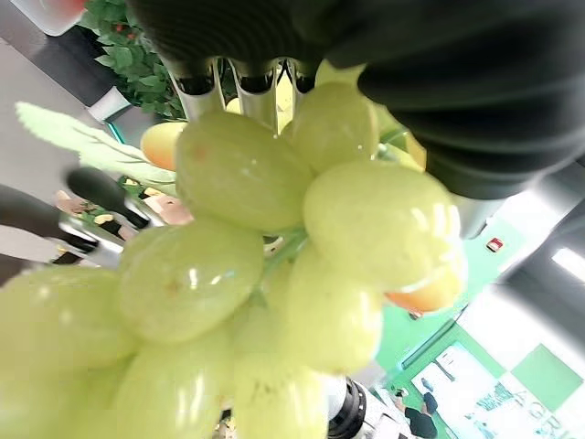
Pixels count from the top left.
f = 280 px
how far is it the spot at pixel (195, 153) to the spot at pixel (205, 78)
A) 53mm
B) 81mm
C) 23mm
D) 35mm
D

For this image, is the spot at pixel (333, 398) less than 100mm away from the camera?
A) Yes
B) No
B

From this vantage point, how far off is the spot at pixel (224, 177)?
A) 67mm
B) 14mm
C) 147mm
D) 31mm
A

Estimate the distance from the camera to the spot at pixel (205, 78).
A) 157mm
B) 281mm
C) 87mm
C

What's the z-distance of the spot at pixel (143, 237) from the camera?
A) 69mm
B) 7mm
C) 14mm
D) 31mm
A

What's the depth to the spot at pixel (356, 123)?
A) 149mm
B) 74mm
B

